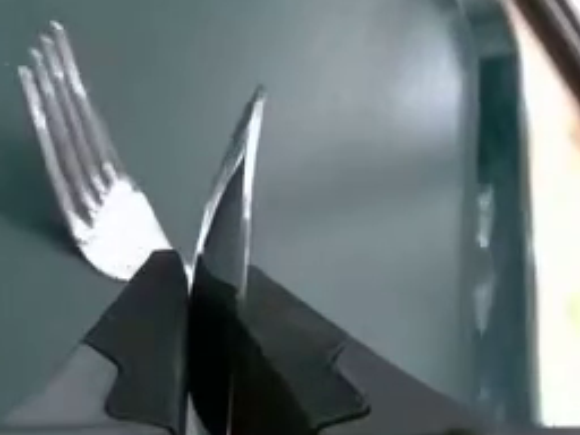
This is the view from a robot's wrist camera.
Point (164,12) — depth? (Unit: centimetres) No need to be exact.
Seen from the camera, point (164,12) lies at a depth of 22 centimeters.
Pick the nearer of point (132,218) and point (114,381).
Point (132,218) and point (114,381) differ in depth, and the closer of them is point (114,381).
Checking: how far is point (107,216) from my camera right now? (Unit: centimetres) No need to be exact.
The depth of point (107,216) is 17 centimeters.
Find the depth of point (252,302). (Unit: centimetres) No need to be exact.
The camera sees point (252,302) at a depth of 9 centimeters.
